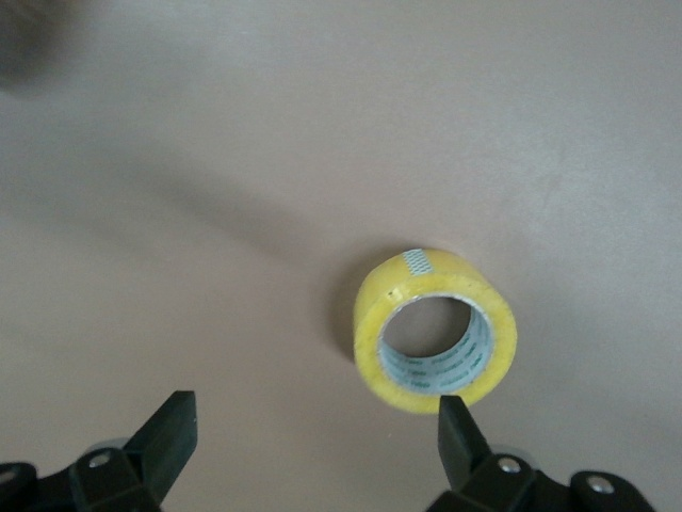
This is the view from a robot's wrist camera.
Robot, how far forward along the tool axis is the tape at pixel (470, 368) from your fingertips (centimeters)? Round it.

approx. 13 centimeters

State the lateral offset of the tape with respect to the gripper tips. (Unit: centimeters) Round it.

right: 10 centimeters

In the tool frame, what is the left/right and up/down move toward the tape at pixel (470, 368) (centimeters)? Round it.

right: 10 centimeters / down: 3 centimeters

